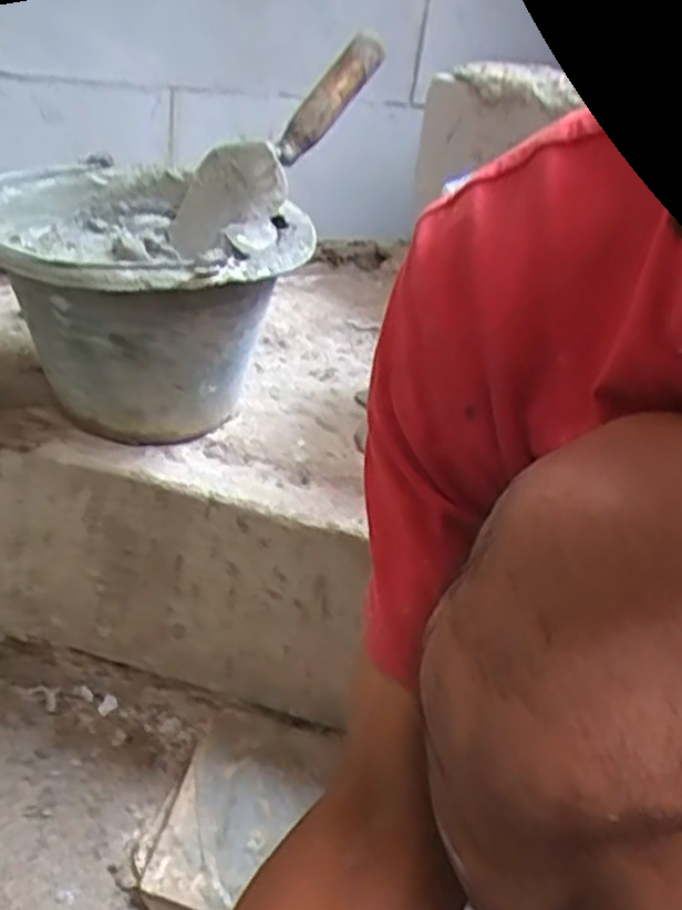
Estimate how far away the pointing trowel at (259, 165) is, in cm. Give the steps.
Edges: (168, 230), (383, 60)
Physical size ≈ 23.4 cm
Apparent size = √((383 − 168)² + (230 − 60)²) = 274 px
Focal length ≈ 820 px
Depth = focal length × physical size ÷ apparent size = 820 × 23.4 ÷ 274 = 70.0 cm
